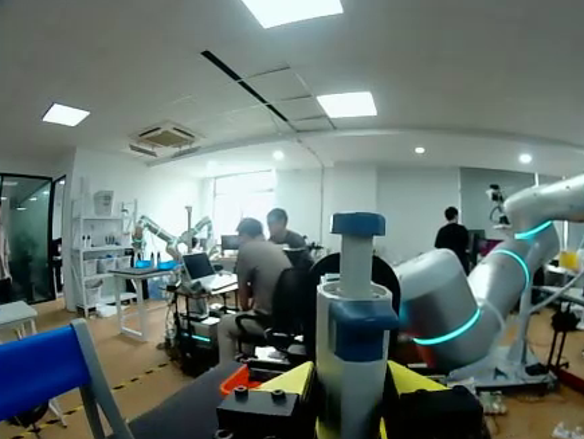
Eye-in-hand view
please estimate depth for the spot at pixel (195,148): 4.59 m.
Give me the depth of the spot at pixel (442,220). 4.67 m.
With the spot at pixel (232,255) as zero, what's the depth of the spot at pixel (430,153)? -1.41 m.
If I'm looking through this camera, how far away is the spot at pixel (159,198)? 5.25 m.
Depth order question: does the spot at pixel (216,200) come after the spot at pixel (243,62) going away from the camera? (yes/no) Yes.
